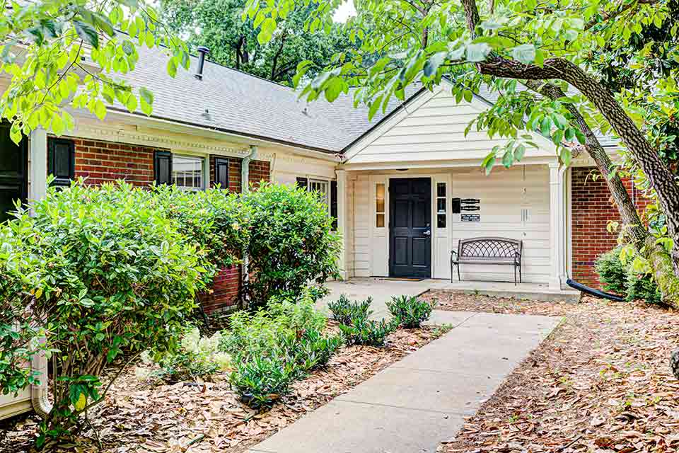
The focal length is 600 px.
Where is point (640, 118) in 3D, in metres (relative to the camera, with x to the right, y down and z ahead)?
(2.70, -0.97, 5.36)

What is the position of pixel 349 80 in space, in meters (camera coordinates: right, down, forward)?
(0.04, -0.63, 2.56)

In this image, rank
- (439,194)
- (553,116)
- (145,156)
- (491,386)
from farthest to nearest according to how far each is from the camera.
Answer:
(439,194) > (145,156) > (491,386) > (553,116)

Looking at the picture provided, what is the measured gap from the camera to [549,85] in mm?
4516

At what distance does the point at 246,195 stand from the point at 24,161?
146 inches

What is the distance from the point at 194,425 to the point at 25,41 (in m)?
3.26

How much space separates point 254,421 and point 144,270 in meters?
1.40

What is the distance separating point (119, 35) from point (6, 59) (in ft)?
26.6

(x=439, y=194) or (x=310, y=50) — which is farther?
(x=310, y=50)

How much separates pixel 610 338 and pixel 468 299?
12.3 ft

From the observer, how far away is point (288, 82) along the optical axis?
26359 millimetres

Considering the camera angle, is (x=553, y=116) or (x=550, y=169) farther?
(x=550, y=169)

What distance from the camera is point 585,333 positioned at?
752 centimetres

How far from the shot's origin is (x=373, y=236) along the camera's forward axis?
1365cm

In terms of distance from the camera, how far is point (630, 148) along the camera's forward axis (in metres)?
3.57

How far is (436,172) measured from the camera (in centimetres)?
1313

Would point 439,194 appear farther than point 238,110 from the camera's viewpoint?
Yes

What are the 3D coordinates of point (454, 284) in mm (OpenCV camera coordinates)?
(2302, 1169, 11969)

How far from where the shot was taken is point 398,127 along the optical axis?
1223 cm

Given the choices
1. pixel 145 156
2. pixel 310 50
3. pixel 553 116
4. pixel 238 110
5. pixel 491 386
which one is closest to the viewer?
pixel 553 116

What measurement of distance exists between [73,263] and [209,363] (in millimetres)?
2011

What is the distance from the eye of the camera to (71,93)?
4.95 m

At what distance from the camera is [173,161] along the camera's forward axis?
8.70m
